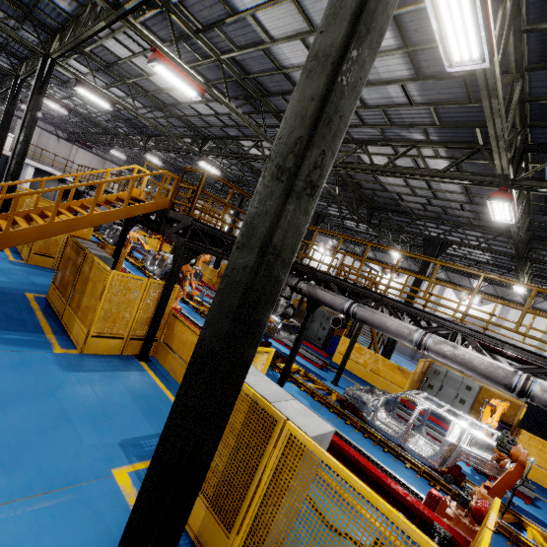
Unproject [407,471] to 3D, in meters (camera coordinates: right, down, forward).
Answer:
(3.62, 5.39, 8.38)

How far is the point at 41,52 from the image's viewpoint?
1267 centimetres

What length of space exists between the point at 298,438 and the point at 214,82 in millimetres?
12269

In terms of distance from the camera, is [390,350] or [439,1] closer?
[439,1]

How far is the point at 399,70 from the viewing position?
7755 mm

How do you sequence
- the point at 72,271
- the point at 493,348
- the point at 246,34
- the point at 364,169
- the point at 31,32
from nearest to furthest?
the point at 493,348, the point at 246,34, the point at 72,271, the point at 364,169, the point at 31,32

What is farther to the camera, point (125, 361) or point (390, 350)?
point (390, 350)

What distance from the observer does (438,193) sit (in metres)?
13.8

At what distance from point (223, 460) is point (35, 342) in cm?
604

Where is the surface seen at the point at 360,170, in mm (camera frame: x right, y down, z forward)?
(3070, -3640, 11487)

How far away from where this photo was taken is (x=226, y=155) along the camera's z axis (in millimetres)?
16855

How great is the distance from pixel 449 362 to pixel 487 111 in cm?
511

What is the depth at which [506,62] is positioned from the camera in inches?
255

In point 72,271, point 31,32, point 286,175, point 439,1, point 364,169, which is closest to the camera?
point 286,175

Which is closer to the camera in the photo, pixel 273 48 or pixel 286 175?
pixel 286 175

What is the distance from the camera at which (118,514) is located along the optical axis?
404 cm

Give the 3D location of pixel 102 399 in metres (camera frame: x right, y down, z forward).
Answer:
(-3.52, 2.60, 6.25)

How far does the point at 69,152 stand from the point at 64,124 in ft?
17.3

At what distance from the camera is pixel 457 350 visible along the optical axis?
7031mm

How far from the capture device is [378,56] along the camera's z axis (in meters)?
7.48

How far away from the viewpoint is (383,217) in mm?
20290

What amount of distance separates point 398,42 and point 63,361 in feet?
33.4

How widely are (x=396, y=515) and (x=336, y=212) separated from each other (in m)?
23.0
